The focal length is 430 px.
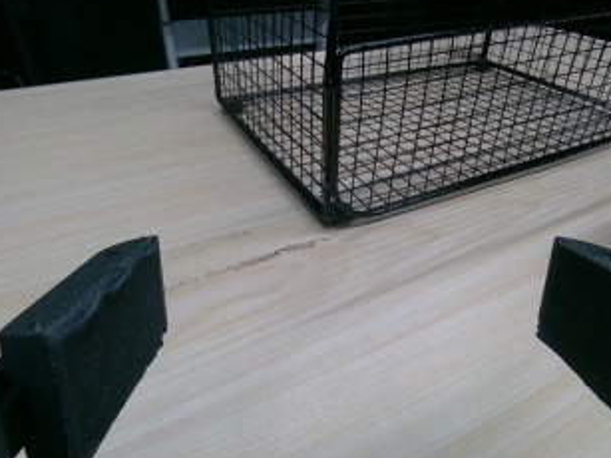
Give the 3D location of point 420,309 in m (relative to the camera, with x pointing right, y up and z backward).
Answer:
(0.054, -0.037, -0.199)

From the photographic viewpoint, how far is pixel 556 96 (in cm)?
42.3

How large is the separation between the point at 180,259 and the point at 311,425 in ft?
0.37

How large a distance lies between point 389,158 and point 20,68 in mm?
1357

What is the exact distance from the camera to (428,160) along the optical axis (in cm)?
31.4

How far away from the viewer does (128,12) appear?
1.57 metres

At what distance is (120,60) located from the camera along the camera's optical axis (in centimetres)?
160.1

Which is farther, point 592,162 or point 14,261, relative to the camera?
point 592,162

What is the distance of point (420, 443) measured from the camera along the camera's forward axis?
0.15 meters

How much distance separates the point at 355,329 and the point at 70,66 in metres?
1.62

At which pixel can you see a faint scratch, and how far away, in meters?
[267, 255], 0.229 meters

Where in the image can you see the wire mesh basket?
(331, 108)

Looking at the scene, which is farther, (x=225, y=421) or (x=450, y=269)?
(x=450, y=269)

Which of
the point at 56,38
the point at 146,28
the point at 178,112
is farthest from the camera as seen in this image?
the point at 146,28

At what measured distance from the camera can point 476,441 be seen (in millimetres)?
149

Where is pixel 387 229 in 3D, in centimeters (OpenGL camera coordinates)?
(4.7, -0.1, -24.8)

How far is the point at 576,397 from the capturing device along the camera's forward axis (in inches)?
6.40

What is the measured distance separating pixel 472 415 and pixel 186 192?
20.6 cm

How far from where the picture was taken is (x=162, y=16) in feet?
5.49
